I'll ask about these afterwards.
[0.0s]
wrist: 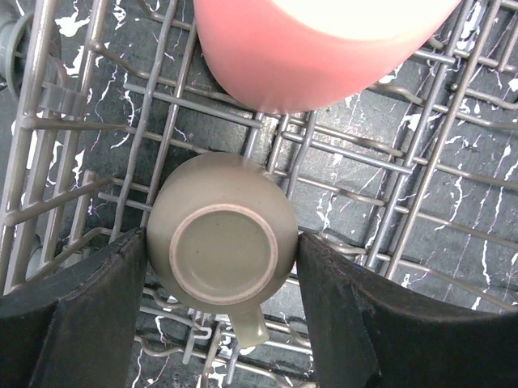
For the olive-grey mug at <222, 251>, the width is 0.060 meters.
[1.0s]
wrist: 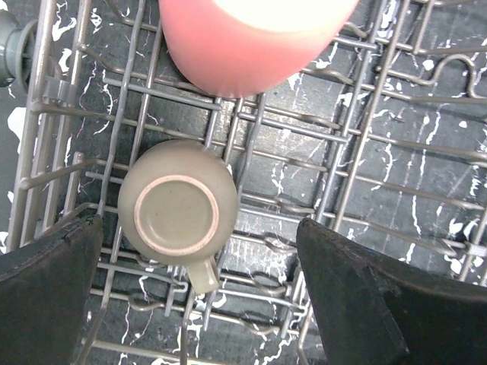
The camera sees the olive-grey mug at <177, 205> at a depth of 0.153 meters.
